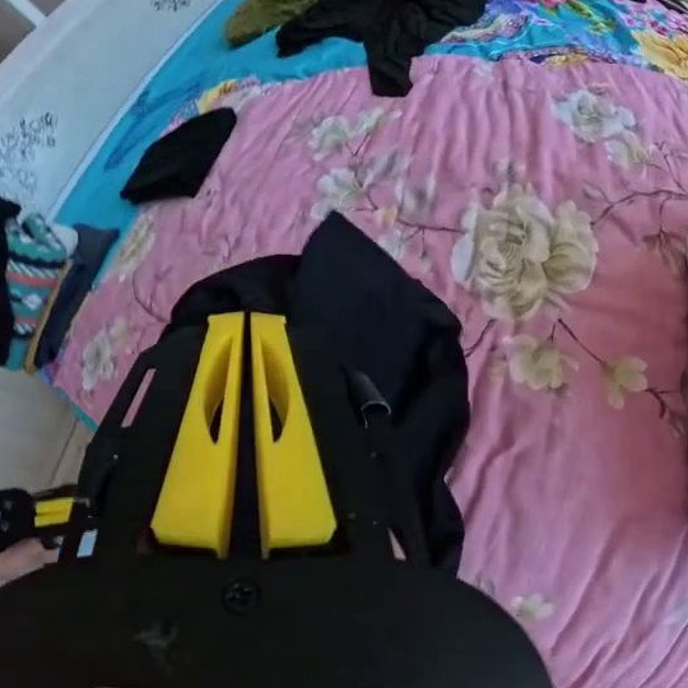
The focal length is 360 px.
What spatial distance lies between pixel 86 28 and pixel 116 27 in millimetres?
143

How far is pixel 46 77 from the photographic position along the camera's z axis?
773 mm

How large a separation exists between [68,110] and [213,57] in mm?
619

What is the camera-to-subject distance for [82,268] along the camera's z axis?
75.7 cm

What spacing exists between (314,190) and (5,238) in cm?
70.8

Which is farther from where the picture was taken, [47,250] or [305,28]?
[305,28]

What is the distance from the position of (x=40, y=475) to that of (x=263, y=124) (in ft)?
6.46

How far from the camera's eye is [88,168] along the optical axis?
102.9 centimetres

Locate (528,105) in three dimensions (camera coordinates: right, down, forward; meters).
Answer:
(0.341, -0.383, 0.499)

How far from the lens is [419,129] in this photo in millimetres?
570

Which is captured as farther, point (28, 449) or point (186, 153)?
point (28, 449)

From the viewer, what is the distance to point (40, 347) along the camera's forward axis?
72.3 cm

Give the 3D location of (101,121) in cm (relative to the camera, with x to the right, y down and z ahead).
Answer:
(-92.9, -91.0, 103.0)

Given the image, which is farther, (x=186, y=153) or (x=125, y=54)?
(x=125, y=54)

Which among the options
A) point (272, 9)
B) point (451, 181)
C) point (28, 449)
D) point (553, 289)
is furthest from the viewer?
point (28, 449)

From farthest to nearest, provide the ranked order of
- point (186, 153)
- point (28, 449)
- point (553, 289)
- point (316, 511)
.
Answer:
point (28, 449) > point (186, 153) > point (553, 289) > point (316, 511)

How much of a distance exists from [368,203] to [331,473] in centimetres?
55.7

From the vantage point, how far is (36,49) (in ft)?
2.27

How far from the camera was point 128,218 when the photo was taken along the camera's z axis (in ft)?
2.73

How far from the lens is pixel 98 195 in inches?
37.36

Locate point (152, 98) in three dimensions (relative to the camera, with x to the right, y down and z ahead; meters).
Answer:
(-0.717, -0.999, 1.078)

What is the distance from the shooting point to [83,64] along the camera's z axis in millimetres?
871

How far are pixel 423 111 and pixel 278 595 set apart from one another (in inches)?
28.37
